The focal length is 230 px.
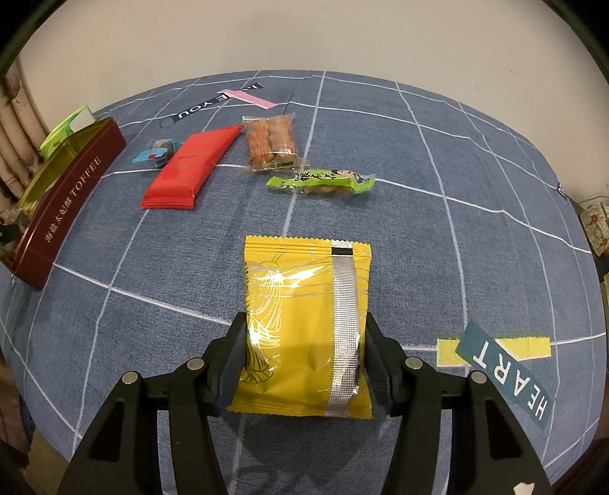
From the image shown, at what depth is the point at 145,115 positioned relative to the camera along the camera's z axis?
26.9 cm

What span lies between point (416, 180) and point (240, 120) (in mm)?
197

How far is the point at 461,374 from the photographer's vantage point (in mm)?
105

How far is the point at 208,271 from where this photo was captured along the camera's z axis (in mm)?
138

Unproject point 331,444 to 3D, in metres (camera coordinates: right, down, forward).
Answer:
(0.014, 0.094, 0.091)

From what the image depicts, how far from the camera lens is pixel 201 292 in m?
0.13

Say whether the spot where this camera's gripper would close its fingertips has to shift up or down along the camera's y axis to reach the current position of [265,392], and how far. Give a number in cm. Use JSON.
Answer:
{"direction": "down", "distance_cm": 2.3}

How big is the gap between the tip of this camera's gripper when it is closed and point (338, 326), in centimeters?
3.1

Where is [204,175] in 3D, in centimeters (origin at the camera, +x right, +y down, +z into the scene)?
(-8.0, -6.8, 16.9)

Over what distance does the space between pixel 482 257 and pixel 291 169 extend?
0.550 feet

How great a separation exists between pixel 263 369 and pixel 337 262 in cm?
6.5

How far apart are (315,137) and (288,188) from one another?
0.260ft

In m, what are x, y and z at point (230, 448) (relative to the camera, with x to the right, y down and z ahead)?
(-0.039, 0.100, 0.089)

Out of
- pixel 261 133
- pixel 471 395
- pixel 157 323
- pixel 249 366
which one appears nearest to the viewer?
pixel 471 395

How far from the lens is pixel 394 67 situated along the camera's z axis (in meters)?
0.28

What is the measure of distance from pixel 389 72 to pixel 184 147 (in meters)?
0.36

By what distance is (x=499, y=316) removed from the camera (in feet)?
0.39

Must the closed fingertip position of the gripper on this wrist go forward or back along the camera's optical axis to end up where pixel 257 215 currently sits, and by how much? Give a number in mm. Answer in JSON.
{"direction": "forward", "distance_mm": 29}

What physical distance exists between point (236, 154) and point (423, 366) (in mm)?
210

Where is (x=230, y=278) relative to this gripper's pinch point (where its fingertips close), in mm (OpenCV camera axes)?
(-45, -25, 7)

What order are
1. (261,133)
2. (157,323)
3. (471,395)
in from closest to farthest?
(471,395), (157,323), (261,133)

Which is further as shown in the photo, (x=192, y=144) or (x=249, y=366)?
(x=192, y=144)

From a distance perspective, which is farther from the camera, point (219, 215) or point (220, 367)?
point (219, 215)

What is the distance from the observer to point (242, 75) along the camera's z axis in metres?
0.31

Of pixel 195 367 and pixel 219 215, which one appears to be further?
pixel 219 215

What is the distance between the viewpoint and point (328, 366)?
94mm

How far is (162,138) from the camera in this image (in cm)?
22.2
